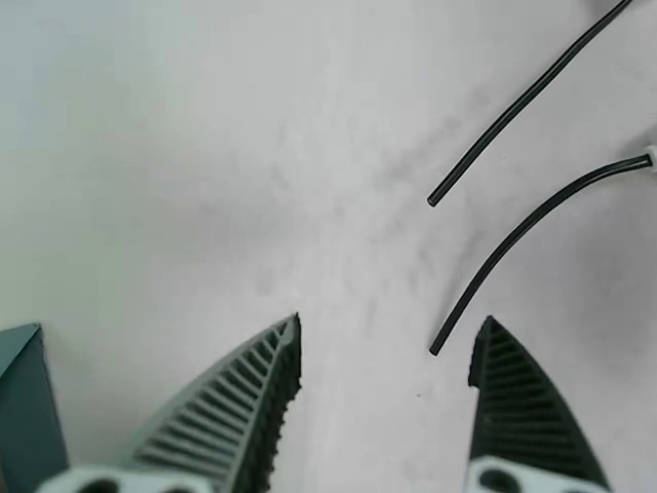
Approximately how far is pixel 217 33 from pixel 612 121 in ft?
0.566

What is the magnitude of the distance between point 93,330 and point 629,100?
0.257 metres

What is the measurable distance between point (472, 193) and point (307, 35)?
9.9cm

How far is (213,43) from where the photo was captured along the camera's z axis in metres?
0.209

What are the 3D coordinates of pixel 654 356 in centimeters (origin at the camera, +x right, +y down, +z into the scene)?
(14.2, 4.9, 19.7)

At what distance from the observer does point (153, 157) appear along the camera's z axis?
21.5cm

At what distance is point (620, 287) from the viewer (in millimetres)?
197

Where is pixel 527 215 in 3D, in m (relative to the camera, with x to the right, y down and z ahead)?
(0.089, -0.011, 0.199)

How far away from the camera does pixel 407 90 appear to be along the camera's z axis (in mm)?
201

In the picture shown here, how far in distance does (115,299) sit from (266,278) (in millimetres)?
73

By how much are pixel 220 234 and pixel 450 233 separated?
0.103m

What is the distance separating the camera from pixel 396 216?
0.670ft

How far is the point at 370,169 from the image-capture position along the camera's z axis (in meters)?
0.204

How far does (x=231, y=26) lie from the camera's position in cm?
20.8

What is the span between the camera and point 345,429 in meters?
0.211

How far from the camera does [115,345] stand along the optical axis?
22.2cm

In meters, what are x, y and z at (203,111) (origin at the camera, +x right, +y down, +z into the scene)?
(-0.052, -0.058, 0.212)

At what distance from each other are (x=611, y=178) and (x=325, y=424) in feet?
0.531
